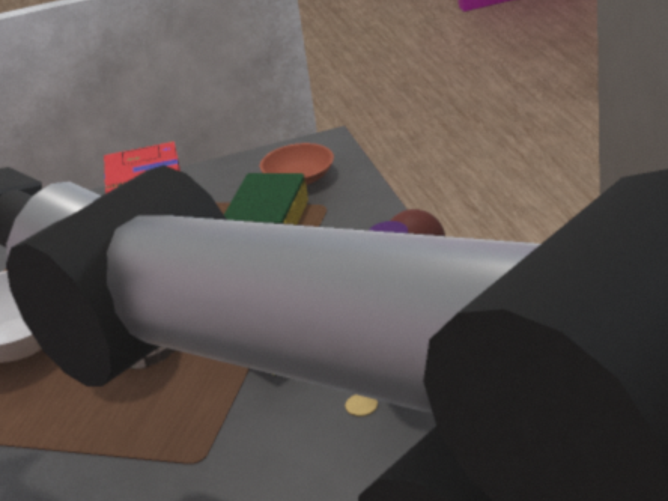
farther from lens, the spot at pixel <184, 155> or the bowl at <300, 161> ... the spot at pixel <184, 155>
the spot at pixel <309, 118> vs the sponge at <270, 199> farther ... the spot at pixel <309, 118>
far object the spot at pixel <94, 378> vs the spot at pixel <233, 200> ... the spot at pixel <233, 200>
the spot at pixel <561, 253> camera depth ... 44.5 centimeters
